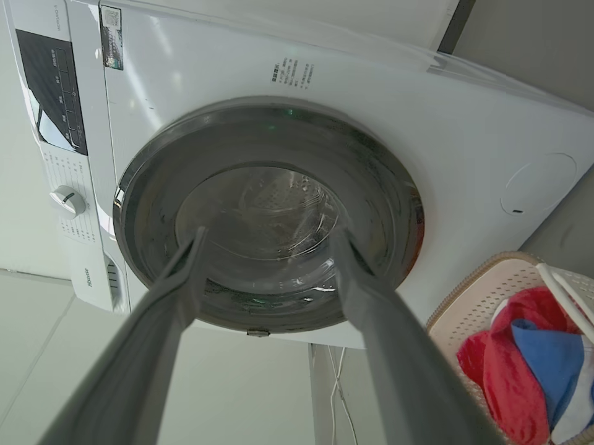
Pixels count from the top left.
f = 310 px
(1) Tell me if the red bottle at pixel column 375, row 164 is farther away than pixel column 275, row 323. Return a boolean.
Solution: Not found.
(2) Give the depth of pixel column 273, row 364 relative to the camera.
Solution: 138.3 cm.
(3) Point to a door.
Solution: column 151, row 204
